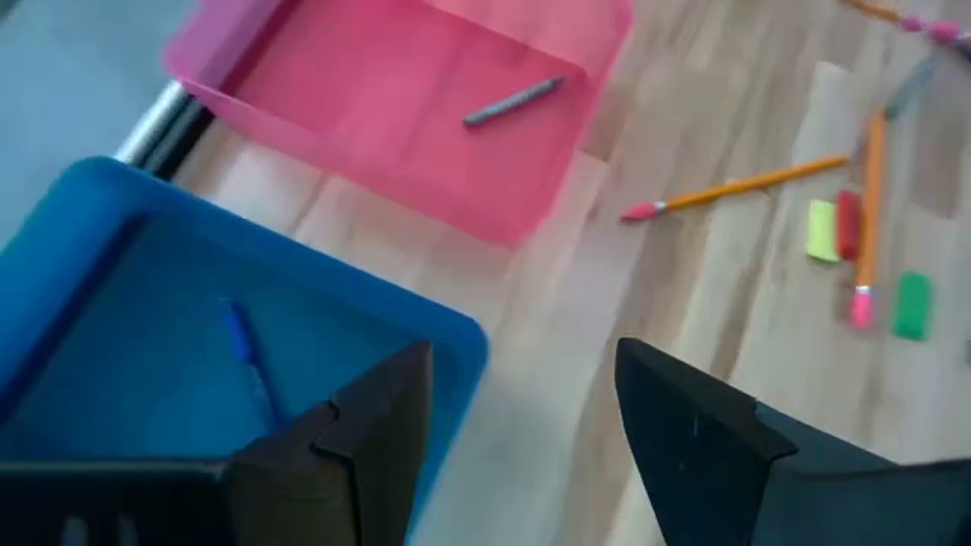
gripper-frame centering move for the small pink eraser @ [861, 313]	right: 25.0 cm, down: 8.4 cm
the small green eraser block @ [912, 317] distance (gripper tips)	37.7 cm
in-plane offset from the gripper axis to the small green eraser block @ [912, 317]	right: 29.2 cm, down: 9.0 cm
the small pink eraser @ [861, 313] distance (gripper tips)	34.1 cm
